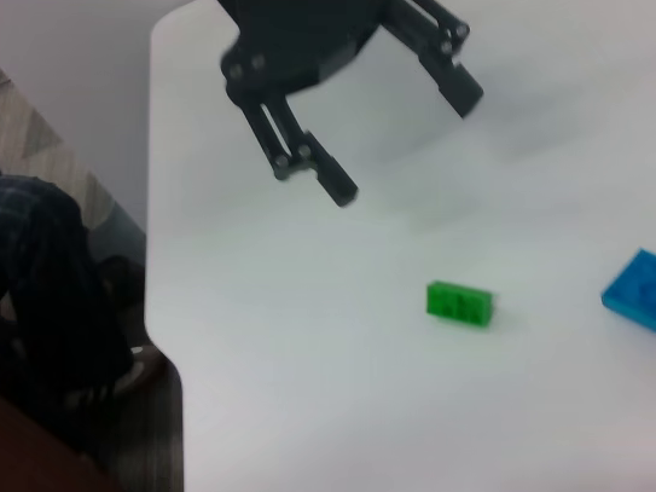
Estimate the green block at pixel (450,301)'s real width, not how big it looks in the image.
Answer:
0.6 in or so.
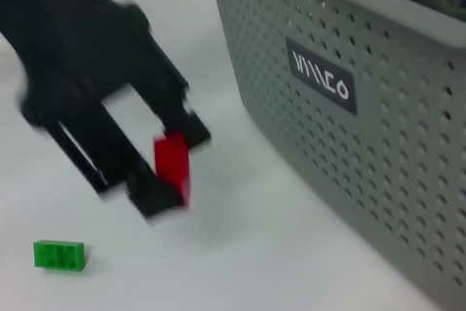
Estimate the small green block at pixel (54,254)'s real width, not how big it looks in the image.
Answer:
0.7 in or so.
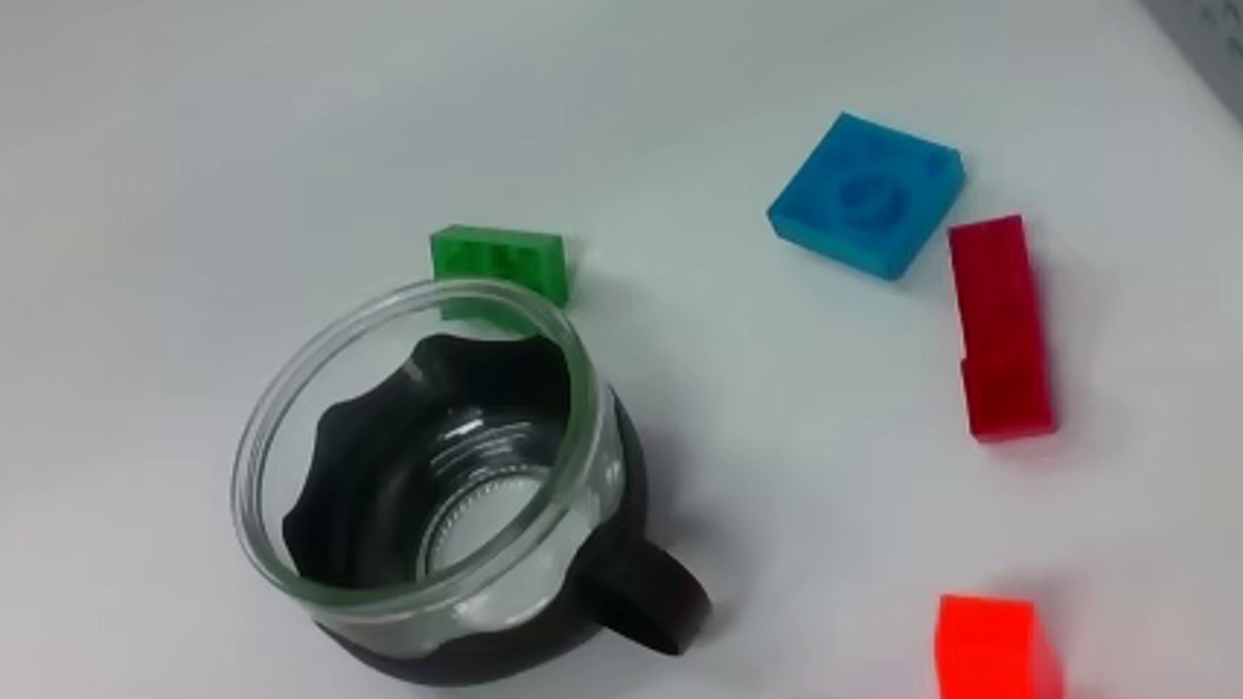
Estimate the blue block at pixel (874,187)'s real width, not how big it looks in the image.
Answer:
1.3 in or so.
